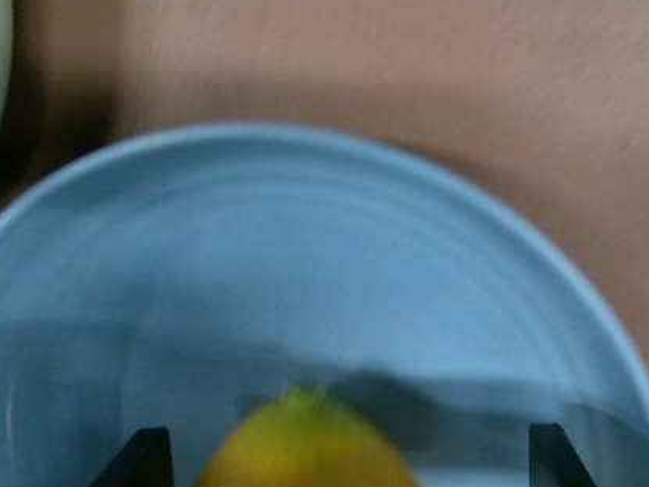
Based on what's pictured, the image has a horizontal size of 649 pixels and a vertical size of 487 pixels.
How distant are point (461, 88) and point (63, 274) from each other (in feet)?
0.38

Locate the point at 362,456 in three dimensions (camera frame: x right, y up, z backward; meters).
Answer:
(0.009, -0.050, -0.147)

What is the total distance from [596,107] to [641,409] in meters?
0.07

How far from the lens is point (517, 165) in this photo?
15.0cm

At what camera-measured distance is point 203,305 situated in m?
0.17

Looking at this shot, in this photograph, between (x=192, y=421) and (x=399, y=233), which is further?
(x=192, y=421)

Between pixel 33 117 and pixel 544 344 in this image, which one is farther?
pixel 33 117

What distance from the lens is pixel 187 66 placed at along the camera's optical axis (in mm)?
162

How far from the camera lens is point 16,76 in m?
0.17

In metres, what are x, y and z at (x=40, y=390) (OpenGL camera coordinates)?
(-0.079, -0.041, -0.182)

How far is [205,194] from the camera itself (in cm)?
15.8

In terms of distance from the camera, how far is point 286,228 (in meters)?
0.16

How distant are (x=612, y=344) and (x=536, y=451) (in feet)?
0.10

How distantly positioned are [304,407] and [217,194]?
5.8cm

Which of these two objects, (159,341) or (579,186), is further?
(159,341)

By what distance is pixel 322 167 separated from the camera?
148 millimetres

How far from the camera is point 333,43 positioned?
0.15 metres
